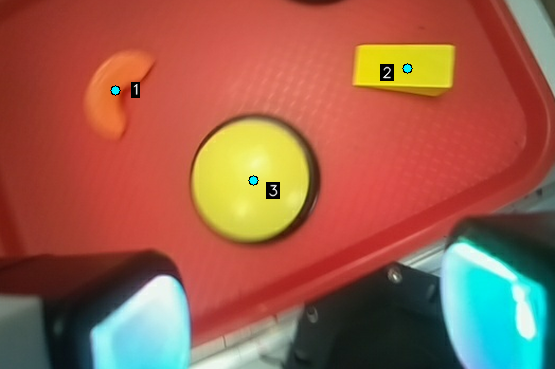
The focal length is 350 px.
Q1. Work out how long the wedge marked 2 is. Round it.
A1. About 7 cm

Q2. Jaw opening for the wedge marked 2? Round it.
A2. About 3 cm

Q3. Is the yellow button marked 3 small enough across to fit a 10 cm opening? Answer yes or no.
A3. Yes

